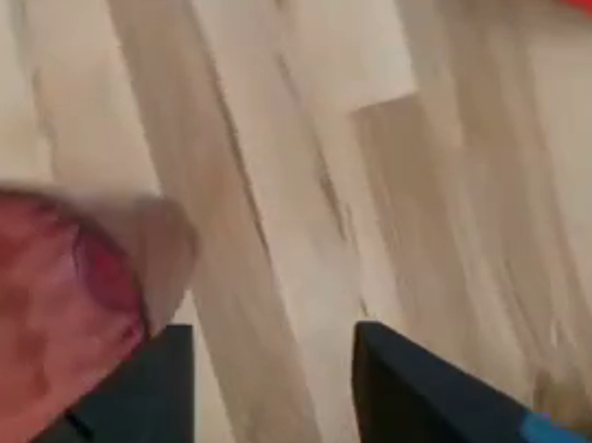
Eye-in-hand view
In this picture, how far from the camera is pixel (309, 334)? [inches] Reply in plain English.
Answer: Along the camera's viewing axis, pixel (309, 334) is 14.3 inches out.
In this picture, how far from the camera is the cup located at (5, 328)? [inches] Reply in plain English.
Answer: Along the camera's viewing axis, the cup located at (5, 328) is 8.3 inches out.
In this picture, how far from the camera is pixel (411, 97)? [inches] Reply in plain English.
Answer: Along the camera's viewing axis, pixel (411, 97) is 13.7 inches out.
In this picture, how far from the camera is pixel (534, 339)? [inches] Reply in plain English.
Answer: Along the camera's viewing axis, pixel (534, 339) is 14.1 inches out.
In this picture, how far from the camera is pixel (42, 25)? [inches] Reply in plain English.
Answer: Along the camera's viewing axis, pixel (42, 25) is 13.7 inches out.
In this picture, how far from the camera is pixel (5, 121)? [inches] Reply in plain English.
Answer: Along the camera's viewing axis, pixel (5, 121) is 14.0 inches out.
